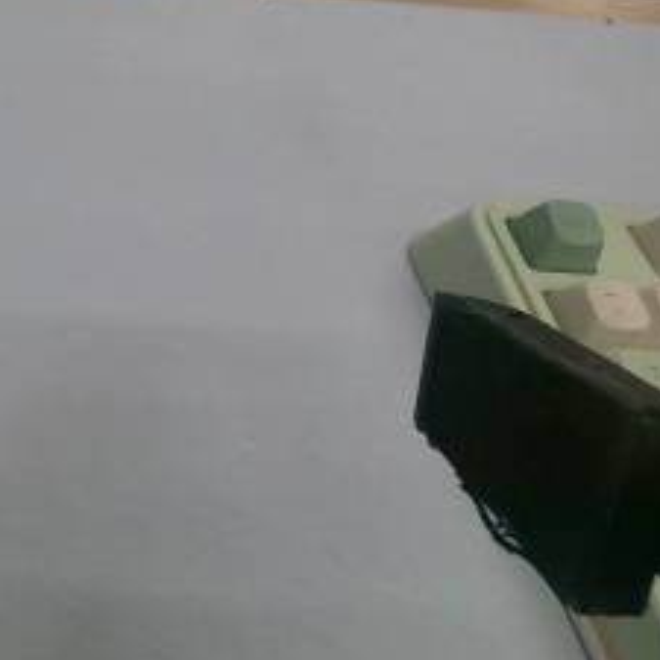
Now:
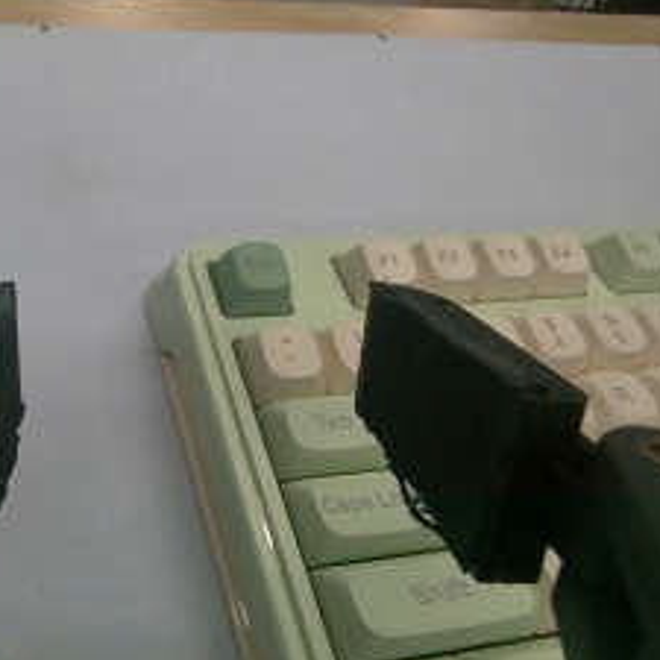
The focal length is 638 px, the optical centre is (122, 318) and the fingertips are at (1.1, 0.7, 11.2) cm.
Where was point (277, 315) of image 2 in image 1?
[581, 273]
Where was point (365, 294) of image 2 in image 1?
out of view
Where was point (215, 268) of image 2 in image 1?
[516, 223]
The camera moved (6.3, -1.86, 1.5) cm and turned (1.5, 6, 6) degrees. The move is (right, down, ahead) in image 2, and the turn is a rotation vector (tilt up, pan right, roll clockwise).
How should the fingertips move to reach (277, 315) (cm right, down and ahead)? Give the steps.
Match in image 1: (581, 273)
Lens distortion: small
With the camera's turn undone = (581, 273) rotated by (-1.5, -6, -6) degrees = (480, 251)
Shift in x = 480 − 277 = 203 px
Pixels from centre = 480 − 122 = 358 px
Depth = (focal length × move right − pixels from centre × move ahead) / shift = (638 × 6.3 − 358 × 1.5) / 203 = (4019.4 − 537) / 203 = 3482.4 / 203 = 17.2 cm
Right of the camera = (x − centre x) × depth / focal length = (277 − 122) × 17.2 / 638 = 4.2 cm
Down from the camera = (y − centre y) × depth / focal length = (315 − 318) × 17.2 / 638 = -0.1 cm
Offset = (right, down, depth) − fingertips = (4.2, -0.1, 17.2) − (1.1, 0.7, 11.2) = (3.1, -0.8, 6.0) cm
Between the fingers? no
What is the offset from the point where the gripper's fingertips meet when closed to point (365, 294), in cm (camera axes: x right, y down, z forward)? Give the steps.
Match in image 1: out of view, so can't triangulate
Depth ≈ 17.0 cm
Right of the camera = (x − centre x) × depth / focal length = (365 − 122) × 17.0 / 638 = 6.5 cm
Down from the camera = (y − centre y) × depth / focal length = (294 − 318) × 17.0 / 638 = -0.6 cm
Offset = (right, down, depth) − fingertips = (6.5, -0.6, 17.0) − (1.1, 0.7, 11.2) = (5.4, -1.3, 5.8) cm
Between the fingers? no
